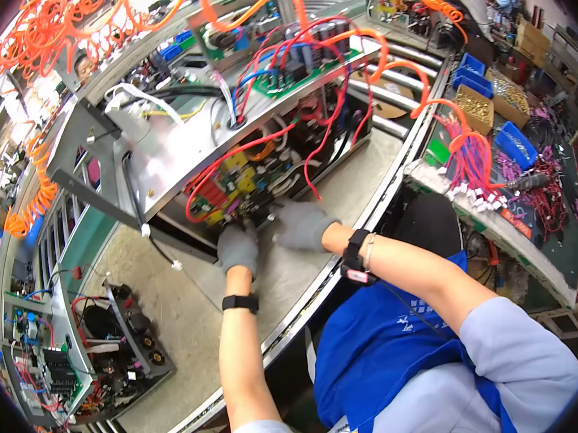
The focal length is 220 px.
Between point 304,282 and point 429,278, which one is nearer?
point 429,278

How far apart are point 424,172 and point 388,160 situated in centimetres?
9.9

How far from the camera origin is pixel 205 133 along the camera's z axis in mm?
301

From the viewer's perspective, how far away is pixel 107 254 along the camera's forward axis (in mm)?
580

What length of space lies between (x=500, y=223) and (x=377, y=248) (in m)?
0.391

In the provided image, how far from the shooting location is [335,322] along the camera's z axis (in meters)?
0.469

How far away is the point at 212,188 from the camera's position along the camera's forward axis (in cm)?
32.3

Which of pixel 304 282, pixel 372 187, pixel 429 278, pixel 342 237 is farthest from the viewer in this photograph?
pixel 372 187

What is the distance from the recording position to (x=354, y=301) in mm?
498

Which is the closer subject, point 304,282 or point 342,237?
point 342,237

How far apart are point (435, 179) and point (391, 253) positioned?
0.894ft

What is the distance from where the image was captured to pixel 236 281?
352mm

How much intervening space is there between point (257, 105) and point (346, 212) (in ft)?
0.967

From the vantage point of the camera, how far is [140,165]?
297 millimetres

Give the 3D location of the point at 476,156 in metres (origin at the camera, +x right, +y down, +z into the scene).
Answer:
(0.488, -0.149, 0.408)

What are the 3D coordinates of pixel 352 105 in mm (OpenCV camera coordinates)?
(159, -277, 493)

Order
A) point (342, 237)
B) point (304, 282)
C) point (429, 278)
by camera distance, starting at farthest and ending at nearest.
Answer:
1. point (304, 282)
2. point (342, 237)
3. point (429, 278)

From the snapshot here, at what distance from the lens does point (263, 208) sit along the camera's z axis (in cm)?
46.9

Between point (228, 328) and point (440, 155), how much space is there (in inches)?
23.04

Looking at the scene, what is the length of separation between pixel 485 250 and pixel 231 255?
2.926 feet

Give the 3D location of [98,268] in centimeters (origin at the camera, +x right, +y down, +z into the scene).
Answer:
(-68.4, 19.6, 56.7)

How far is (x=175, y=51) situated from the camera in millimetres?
1101
